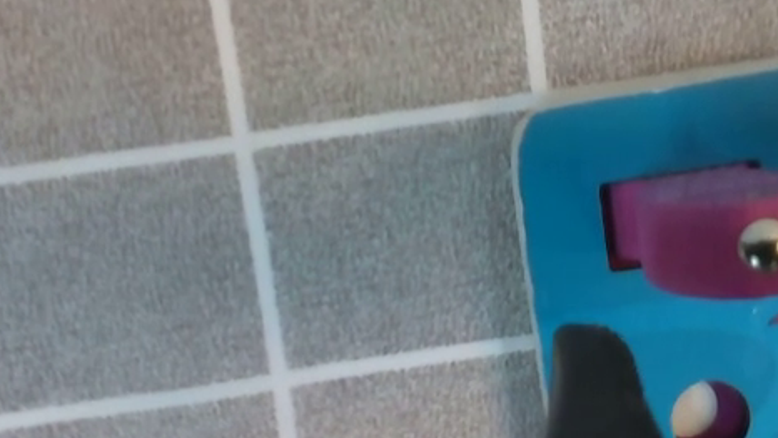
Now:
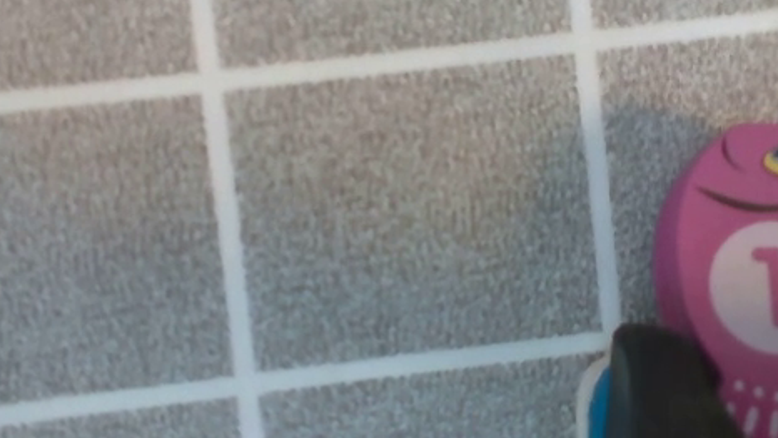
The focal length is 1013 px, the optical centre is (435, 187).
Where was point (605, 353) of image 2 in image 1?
[531, 109]
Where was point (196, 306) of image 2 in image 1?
[194, 79]
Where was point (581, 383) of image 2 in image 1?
[514, 134]
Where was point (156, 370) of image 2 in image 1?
[164, 132]
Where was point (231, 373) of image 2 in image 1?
[226, 134]
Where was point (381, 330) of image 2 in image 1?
[348, 96]
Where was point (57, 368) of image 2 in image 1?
[83, 133]
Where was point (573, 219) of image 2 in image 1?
out of view
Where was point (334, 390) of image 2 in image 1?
[312, 146]
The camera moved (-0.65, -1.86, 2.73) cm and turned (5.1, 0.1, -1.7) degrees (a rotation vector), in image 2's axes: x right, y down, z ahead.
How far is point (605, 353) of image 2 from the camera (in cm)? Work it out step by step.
Match in image 1: (531, 109)
Lens distortion: small
Without the rotation = (531, 109) rotated by (-5.1, -0.1, 1.7) degrees = (530, 202)
Shift in y = 202 − 353 = -151 px
Pixels from centre = 202 − 187 = 15 px
Depth = (focal length × move down − pixels from centre × move ahead) / shift = (1013 × (-1.86) − 15 × 2.73) / (-151) = (-1884.18 − 40.95) / (-151) = -1925.13 / (-151) = 12.7 cm
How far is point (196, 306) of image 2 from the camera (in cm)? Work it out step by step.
Match in image 1: (194, 79)
Lens distortion: small
Without the rotation = (194, 79) rotated by (-5.1, -0.1, 1.7) degrees = (195, 162)
Shift in y = 162 − 306 = -144 px
Pixels from centre = 162 − 187 = -25 px
Depth = (focal length × move down − pixels from centre × move ahead) / shift = (1013 × (-1.86) − (-25) × 2.73) / (-144) = (-1884.18 − (-68.25)) / (-144) = -1815.93 / (-144) = 12.6 cm
